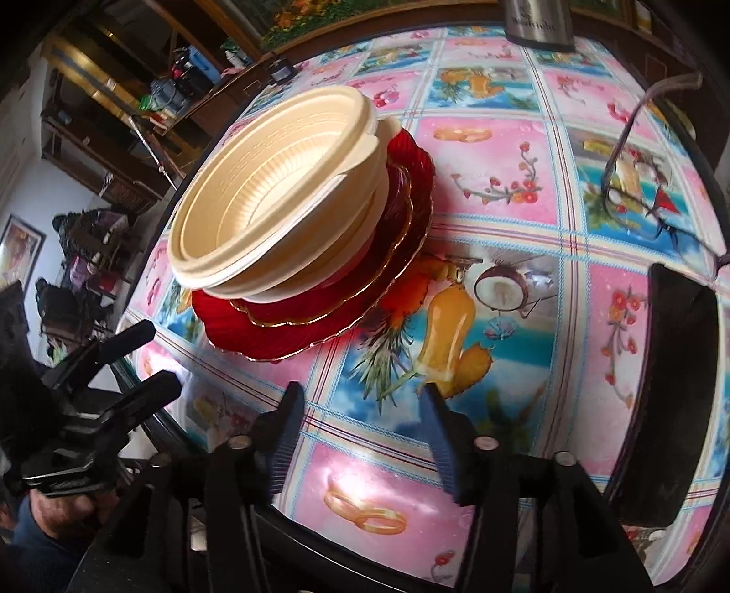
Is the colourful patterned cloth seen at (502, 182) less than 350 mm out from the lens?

Yes

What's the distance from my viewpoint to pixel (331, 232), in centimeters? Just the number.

11.2

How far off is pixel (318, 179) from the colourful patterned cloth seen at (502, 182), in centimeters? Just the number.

15.2

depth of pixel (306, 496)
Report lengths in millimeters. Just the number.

153

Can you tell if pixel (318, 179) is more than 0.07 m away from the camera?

Yes

